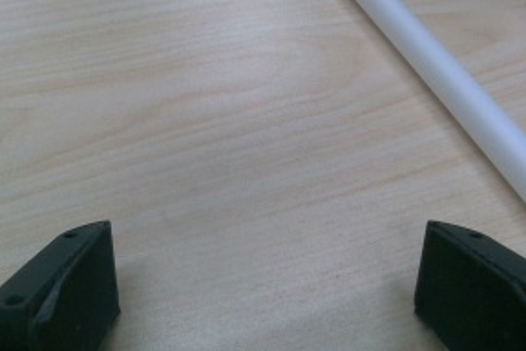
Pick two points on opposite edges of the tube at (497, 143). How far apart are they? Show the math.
Physical size ~ 1.4 cm
Endpoints: (485, 154), (517, 127)
Apparent size = sqrt((517 - 485)**2 + (154 - 127)**2) = 42 px
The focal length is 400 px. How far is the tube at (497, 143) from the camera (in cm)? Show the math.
Distance from the camera = focal length * physical size / apparent size = 400 * 1.4 / 42 = 13.3 cm
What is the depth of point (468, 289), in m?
0.08
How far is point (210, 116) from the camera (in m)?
0.14
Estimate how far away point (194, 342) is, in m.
0.10
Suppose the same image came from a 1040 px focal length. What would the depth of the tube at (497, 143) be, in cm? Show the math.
Distance from the camera = focal length * physical size / apparent size = 1040 * 1.4 / 42 = 34.7 cm
